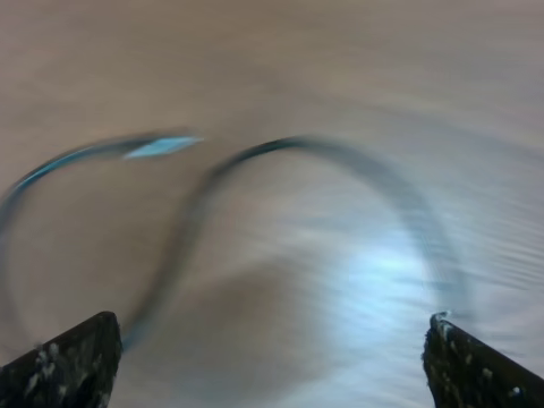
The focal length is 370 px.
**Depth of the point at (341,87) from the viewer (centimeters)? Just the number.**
22.8

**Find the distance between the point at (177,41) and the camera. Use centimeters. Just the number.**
23.1

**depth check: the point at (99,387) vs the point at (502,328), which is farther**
point at (502,328)

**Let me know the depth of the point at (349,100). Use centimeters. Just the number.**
22.7

